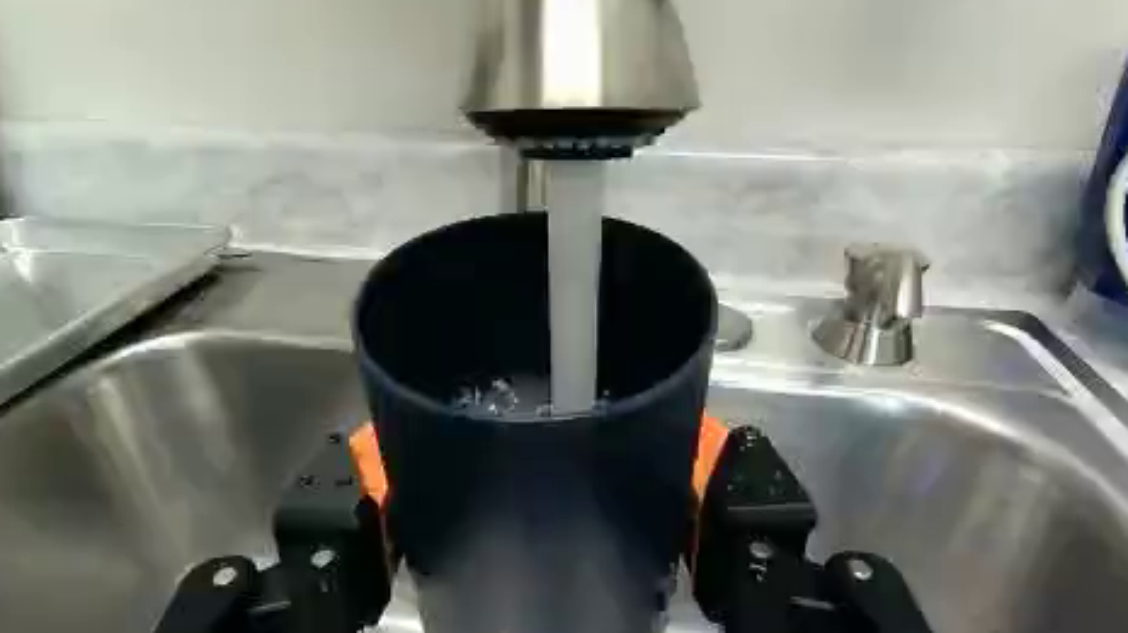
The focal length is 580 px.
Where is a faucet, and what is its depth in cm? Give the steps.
Position in the image: (867, 331)
Endpoints: (859, 361), (885, 245)
Size in pixels = √((885 − 859)² + (361 − 245)²) = 119 px
Real size ≈ 6.6 cm
Distance from the camera = focal length × real size ÷ size in pixels = 580 × 6.6 ÷ 119 = 32.2 cm
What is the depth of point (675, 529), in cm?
11.5
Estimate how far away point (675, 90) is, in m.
0.11
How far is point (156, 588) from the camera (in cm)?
38.7
